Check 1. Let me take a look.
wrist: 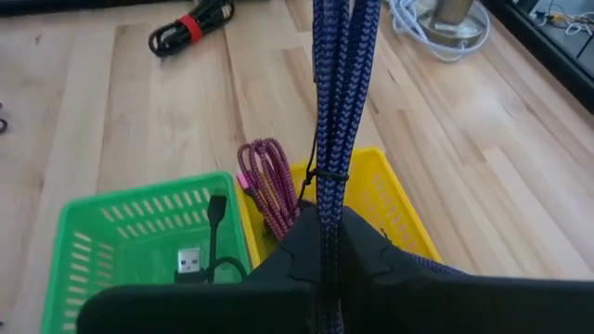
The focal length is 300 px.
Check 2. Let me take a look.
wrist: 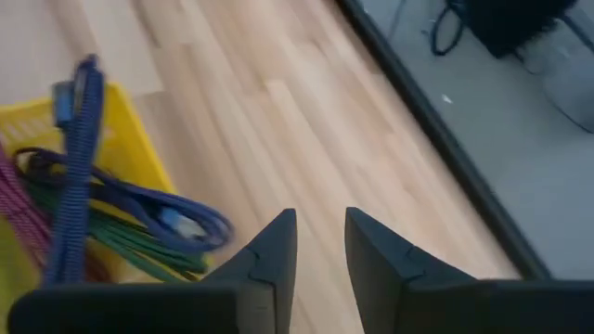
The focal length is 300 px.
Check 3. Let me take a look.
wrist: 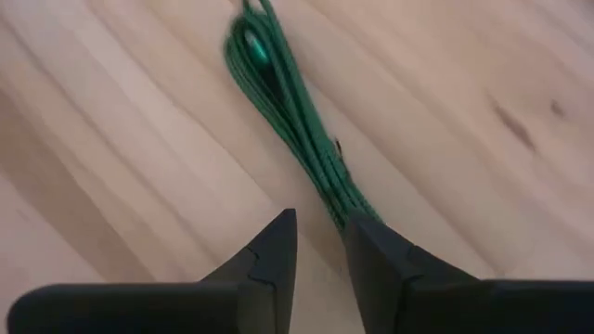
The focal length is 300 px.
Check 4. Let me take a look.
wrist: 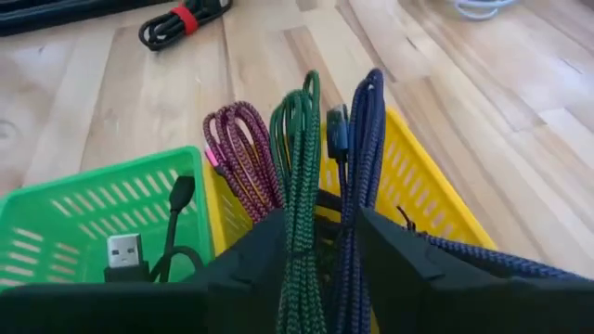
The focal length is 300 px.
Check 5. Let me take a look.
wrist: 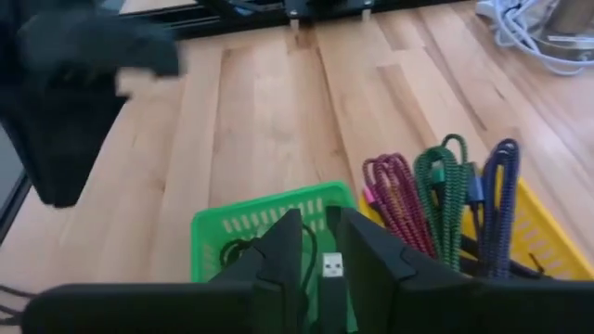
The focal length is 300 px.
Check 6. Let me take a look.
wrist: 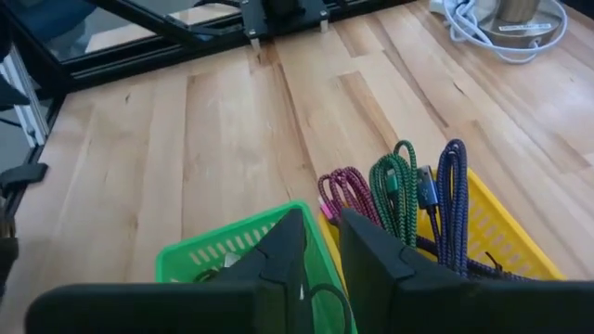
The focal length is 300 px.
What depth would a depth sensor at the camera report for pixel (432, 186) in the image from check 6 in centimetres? approx. 19.4 cm
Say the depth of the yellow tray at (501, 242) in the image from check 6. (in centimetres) approx. 18.7 cm
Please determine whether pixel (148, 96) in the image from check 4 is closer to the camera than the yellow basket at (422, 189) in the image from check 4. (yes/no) no
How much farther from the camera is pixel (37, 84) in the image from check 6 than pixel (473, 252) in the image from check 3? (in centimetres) 30.7 cm
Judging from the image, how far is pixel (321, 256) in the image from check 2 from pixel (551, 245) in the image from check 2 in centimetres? approx. 183.6 cm
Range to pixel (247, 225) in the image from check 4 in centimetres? approx. 17.0 cm
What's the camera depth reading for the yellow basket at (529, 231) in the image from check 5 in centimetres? approx. 19.4 cm
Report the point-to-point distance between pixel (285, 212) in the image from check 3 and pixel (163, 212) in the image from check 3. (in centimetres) approx. 7.5 cm
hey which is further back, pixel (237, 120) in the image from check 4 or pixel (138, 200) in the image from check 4 pixel (138, 200) in the image from check 4
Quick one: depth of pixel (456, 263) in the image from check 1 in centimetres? approx. 24.4 cm
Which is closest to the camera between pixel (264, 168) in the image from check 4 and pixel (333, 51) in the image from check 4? pixel (264, 168) in the image from check 4
